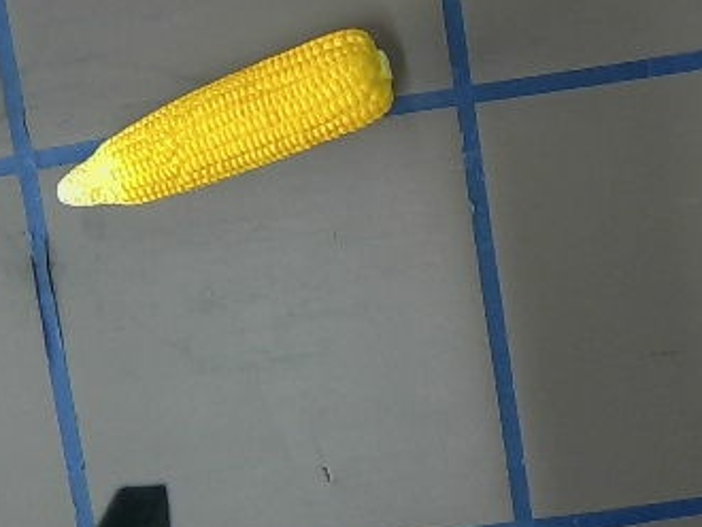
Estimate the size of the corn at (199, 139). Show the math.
Actual span ≈ 18.5 cm
Edges: (59, 197), (388, 63)
Apparent span = √((388 - 59)² + (197 - 63)²) = 355 px
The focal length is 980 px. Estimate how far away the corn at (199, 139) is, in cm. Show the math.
Depth = focal length × actual span / apparent span = 980 × 18.5 / 355 = 51.1 cm
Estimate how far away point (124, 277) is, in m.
0.538
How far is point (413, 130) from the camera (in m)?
0.526
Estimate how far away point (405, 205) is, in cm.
52.8
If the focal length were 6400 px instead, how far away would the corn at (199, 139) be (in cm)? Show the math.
Depth = focal length × actual span / apparent span = 6400 × 18.5 / 355 = 333.5 cm
